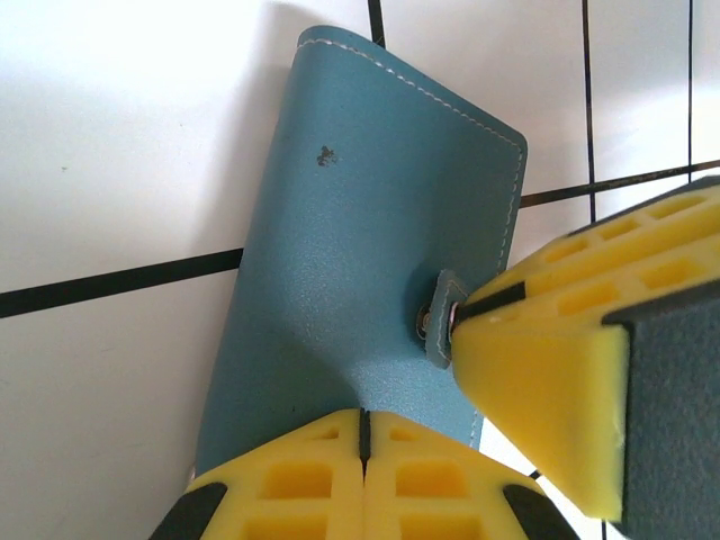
For this image, determine the depth of the point at <384, 396>. Roughly is fine.
Answer:
approx. 4 in
Please tell me the depth of the point at <57, 223> as seen from the camera. Roughly is fine.
Answer:
approx. 3 in
Range to the point at <176, 45>? Roughly is fine.
Answer:
approx. 3 in
Is the point at <168, 415> nearer to the point the photo was taken from than the point at <621, 396>?
Answer:
no
